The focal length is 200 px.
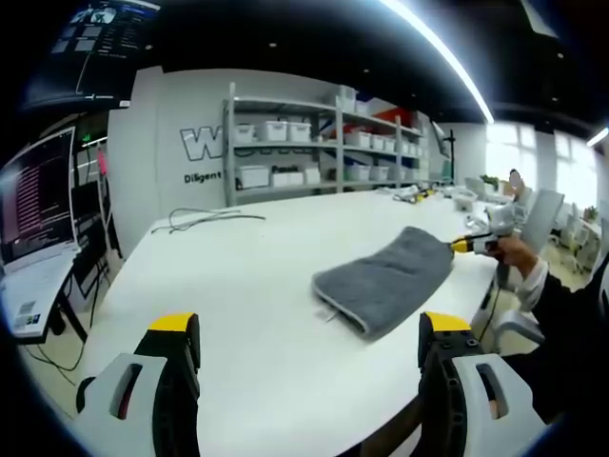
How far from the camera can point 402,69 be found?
2408 millimetres

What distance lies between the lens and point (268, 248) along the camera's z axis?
0.56 metres

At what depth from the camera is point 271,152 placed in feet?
9.47

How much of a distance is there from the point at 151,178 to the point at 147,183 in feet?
0.29

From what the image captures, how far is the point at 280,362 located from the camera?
8.40 inches

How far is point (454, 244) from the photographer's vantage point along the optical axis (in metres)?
0.42

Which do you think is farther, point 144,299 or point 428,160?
point 428,160

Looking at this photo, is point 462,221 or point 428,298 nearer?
point 428,298

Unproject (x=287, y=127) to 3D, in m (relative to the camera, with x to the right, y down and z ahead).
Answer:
(-0.245, -1.252, 2.281)

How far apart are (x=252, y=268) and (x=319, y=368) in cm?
29.5

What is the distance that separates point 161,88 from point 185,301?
3.04m

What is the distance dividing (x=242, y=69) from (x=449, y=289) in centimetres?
339.6

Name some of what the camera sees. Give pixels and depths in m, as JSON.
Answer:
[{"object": "grey towel", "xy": [385, 283], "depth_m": 0.323}, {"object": "white desk", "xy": [247, 286], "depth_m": 0.380}]

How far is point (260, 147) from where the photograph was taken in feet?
8.63

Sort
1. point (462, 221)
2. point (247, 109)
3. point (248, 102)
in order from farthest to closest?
point (247, 109) → point (248, 102) → point (462, 221)

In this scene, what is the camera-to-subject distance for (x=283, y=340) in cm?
25.0

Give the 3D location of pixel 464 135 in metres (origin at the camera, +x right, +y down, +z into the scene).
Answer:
(4.599, -2.708, 4.116)

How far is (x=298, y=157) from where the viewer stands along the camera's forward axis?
10.297 feet
